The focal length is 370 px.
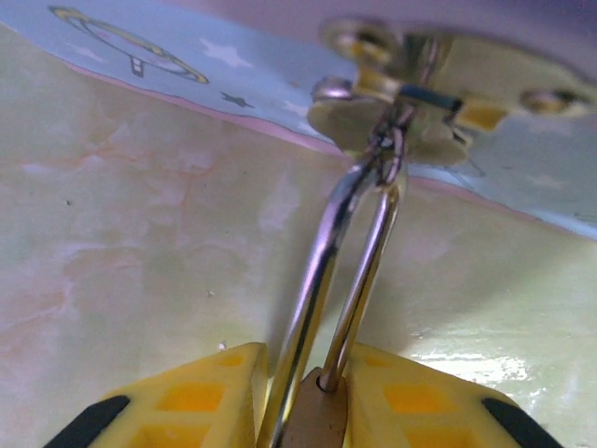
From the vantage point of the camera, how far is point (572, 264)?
0.093 m

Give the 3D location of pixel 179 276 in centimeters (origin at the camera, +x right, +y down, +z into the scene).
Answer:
(-3.1, 1.4, 9.5)

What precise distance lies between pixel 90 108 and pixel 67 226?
31 millimetres

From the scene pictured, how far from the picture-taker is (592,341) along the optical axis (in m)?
0.093

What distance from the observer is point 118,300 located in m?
0.095

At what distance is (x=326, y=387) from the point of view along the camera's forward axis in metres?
0.082

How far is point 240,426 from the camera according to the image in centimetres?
6.2

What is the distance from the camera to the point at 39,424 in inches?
3.78

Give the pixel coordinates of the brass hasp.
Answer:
[410,92]

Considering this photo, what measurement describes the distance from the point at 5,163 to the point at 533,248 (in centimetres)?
13.8

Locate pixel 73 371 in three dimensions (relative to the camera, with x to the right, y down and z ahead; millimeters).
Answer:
(-59, 39, 96)

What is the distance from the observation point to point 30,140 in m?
0.094

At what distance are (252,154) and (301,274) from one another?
33mm

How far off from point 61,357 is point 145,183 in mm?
51

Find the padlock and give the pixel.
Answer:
(317, 281)

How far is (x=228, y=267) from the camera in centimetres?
9.4
